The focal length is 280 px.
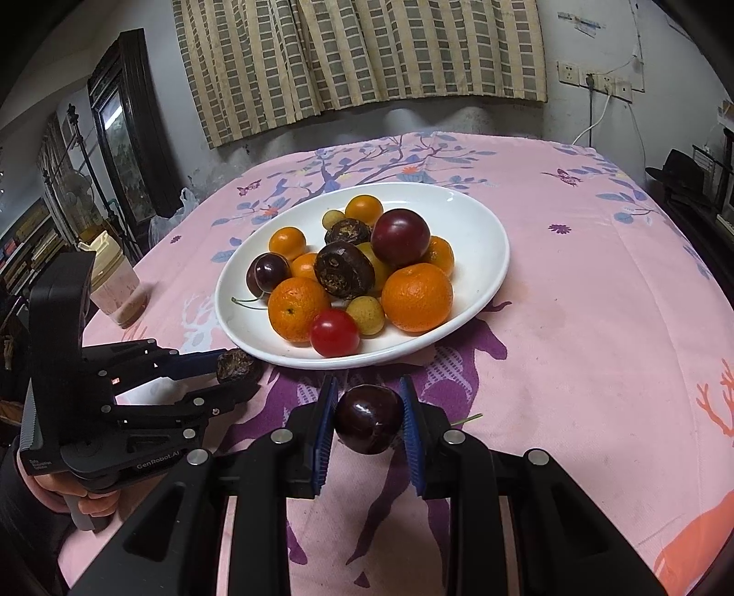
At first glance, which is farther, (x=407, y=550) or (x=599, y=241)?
(x=599, y=241)

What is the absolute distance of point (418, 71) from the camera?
0.666 metres

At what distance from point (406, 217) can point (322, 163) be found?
1.485ft

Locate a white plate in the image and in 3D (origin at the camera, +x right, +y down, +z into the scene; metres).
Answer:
(481, 243), at (0.095, -0.059, 0.222)

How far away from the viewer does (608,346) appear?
0.471 ft

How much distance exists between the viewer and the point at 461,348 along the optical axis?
0.177 m

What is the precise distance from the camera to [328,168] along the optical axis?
0.488m

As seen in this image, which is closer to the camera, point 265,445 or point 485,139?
point 265,445

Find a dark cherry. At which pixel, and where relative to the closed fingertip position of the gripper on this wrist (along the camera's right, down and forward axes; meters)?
(368, 417), offset (-0.001, 0.003, -0.029)

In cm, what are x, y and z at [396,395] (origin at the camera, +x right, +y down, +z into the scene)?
(1.1, 3.4, 11.1)

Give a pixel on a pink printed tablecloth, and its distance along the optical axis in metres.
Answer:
(597, 321), 0.160 metres

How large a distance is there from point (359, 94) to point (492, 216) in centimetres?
83.9

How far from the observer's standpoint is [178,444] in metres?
0.106

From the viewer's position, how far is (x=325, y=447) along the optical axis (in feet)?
0.275

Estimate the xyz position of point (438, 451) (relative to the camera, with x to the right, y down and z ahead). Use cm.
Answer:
(2.1, 4.1, 7.4)

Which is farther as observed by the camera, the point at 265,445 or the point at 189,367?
the point at 189,367

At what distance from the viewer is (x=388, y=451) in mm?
142

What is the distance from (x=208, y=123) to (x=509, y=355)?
146.5cm

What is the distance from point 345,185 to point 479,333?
13.28 inches

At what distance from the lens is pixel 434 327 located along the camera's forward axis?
0.171 metres

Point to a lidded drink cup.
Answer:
[114, 289]
